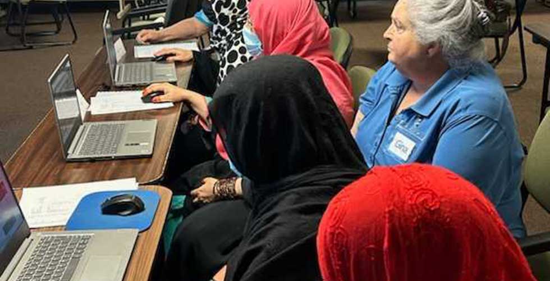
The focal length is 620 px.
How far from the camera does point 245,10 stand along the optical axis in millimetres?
2631

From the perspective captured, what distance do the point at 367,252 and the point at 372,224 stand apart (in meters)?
0.04

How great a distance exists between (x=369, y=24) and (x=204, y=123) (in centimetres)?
431

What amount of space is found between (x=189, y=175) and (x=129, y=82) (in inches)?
18.6

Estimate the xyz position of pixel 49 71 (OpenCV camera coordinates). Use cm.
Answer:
(-177, -54, 483)

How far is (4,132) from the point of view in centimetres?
375

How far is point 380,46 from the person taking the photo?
5453 mm

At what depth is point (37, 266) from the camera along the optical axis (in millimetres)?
1254

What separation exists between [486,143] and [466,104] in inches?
4.1

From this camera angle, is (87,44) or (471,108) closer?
(471,108)

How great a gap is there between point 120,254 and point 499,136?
91 centimetres

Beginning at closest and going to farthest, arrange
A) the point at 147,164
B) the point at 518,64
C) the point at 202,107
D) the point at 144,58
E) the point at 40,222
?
the point at 40,222
the point at 147,164
the point at 202,107
the point at 144,58
the point at 518,64

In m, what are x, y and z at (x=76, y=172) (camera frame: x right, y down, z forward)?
(-0.54, 0.09, 1.68)

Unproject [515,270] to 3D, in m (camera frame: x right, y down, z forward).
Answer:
(0.30, 0.16, 0.78)

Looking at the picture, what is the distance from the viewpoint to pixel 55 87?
173 centimetres

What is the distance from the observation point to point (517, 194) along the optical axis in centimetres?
160

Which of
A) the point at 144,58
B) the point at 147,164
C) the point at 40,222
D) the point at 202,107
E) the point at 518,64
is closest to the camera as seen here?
the point at 40,222

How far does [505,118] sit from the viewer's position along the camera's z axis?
1.47m

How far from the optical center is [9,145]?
11.7 feet

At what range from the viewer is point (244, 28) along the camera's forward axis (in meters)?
2.50

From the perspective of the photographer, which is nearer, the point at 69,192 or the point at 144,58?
the point at 69,192

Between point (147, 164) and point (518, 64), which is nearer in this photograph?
point (147, 164)

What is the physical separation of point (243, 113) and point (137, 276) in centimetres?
41
